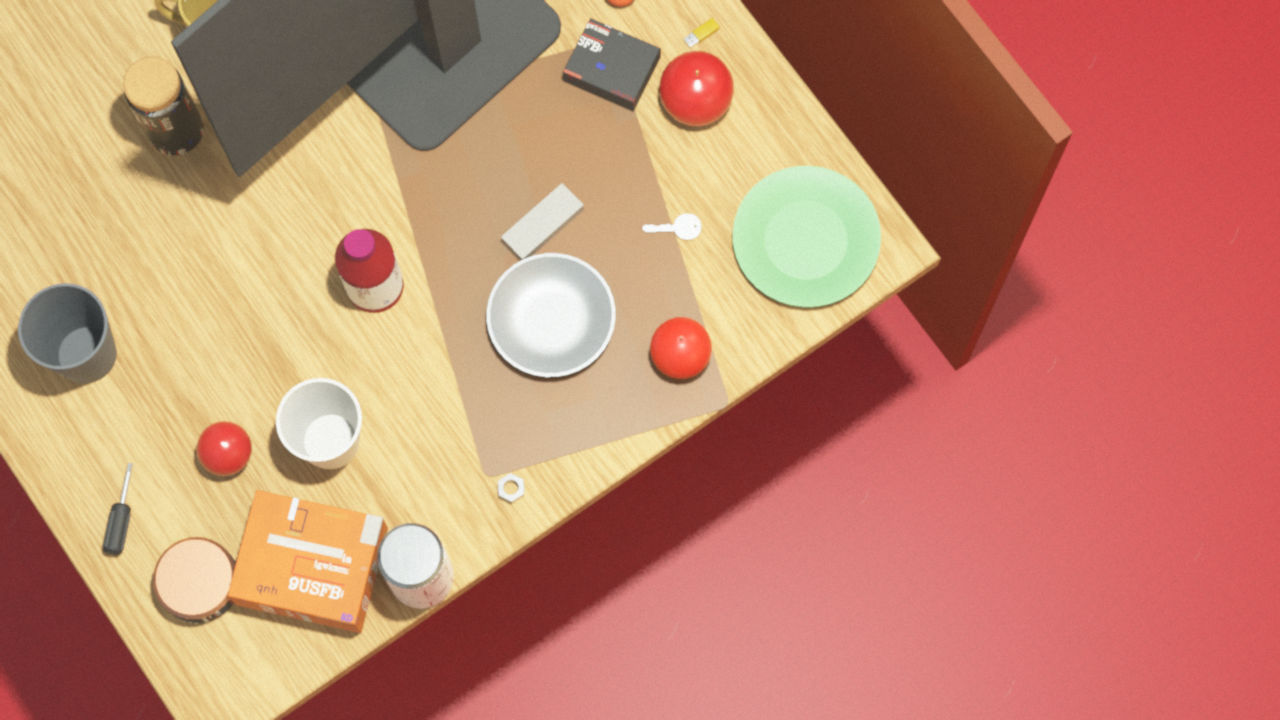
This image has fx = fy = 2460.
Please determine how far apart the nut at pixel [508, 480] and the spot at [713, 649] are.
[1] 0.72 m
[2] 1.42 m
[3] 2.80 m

[1]

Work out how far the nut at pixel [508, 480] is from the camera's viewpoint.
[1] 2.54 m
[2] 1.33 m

[1]

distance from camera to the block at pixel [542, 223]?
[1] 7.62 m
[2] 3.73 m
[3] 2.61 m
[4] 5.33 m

[3]

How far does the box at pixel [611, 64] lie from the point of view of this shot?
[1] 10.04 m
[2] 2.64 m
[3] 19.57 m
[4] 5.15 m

[2]

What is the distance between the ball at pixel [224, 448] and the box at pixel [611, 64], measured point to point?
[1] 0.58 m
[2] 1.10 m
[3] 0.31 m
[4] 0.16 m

[1]

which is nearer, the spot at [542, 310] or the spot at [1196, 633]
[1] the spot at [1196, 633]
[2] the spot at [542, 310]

[2]

